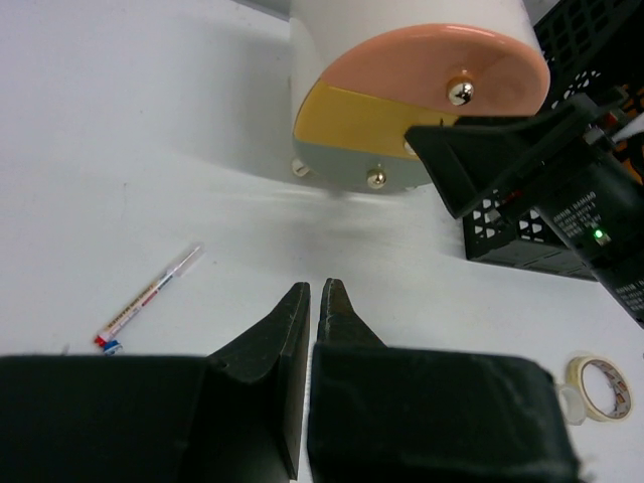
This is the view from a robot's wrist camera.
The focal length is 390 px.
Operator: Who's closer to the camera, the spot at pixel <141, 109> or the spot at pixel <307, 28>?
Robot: the spot at pixel <307, 28>
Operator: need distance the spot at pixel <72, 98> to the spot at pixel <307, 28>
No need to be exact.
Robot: 27 centimetres
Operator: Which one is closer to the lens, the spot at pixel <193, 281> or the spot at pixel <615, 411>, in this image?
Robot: the spot at pixel <193, 281>
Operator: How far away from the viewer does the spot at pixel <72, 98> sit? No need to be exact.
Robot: 42 centimetres
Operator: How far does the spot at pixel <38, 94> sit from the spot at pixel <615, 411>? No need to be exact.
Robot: 81 centimetres
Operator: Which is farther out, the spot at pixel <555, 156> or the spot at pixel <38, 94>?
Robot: the spot at pixel <38, 94>
